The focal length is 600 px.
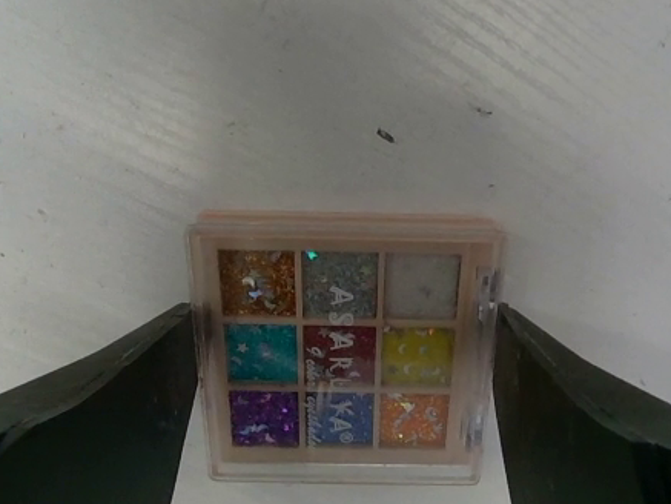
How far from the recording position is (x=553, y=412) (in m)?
0.10

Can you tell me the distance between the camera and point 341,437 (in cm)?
16.1

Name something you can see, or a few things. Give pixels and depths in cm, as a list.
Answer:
- small multicoloured eyeshadow palette (338, 344): 14.9 cm

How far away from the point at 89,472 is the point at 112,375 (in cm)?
1.5

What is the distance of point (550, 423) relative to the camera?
98 millimetres

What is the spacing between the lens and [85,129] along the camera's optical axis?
135 mm

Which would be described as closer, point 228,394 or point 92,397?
point 92,397

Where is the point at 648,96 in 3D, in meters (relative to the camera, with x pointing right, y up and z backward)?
(0.068, 0.034, -0.126)

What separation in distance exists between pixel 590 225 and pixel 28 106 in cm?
12.9

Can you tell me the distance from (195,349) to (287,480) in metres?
0.05

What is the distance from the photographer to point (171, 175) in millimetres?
138

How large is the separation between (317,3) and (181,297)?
2.97 inches

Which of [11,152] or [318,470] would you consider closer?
[11,152]

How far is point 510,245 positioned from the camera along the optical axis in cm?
14.1

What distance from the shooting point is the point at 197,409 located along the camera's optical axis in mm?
162

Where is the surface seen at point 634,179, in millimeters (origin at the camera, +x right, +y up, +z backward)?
(69, 17, -133)

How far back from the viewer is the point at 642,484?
65 millimetres

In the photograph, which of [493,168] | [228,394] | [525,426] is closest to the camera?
[525,426]
